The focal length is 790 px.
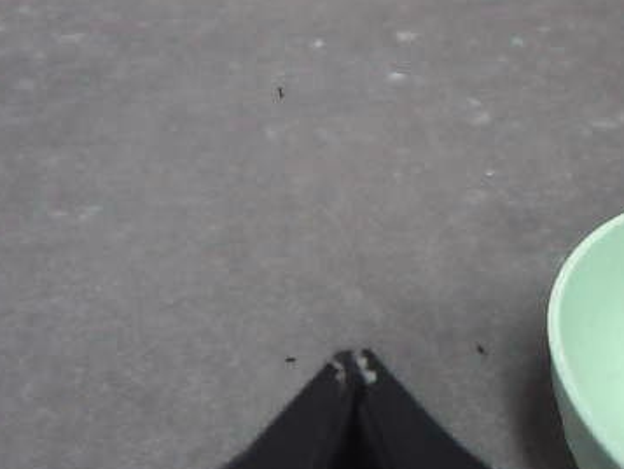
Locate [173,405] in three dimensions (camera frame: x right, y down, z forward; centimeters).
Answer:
(-5.0, 6.2, 29.4)

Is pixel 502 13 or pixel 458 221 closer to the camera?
pixel 458 221

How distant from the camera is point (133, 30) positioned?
634 millimetres

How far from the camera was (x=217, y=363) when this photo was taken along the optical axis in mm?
310

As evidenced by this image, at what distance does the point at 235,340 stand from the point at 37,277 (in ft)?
0.347

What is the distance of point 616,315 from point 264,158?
0.245 metres

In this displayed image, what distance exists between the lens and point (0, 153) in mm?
472

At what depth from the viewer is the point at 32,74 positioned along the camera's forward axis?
568 millimetres

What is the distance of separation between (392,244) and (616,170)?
0.132 metres

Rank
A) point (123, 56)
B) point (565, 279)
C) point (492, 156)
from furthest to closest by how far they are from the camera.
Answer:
point (123, 56) → point (492, 156) → point (565, 279)

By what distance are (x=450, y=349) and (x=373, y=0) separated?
42.7 centimetres

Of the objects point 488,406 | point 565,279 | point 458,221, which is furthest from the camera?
point 458,221

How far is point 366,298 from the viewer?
0.336m

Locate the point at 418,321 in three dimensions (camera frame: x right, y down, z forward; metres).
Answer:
(0.043, 0.035, 0.322)

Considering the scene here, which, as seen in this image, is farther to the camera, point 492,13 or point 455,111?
point 492,13

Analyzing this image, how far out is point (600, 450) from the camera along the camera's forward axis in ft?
0.591

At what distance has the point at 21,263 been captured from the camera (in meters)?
0.377

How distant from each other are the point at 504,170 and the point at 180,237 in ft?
0.561

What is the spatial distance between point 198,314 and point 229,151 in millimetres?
143

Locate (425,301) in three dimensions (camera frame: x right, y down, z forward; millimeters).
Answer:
(48, 28, 331)

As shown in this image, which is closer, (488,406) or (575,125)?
(488,406)

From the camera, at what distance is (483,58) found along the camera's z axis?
54.1cm

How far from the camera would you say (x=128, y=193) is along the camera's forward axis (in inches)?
16.63
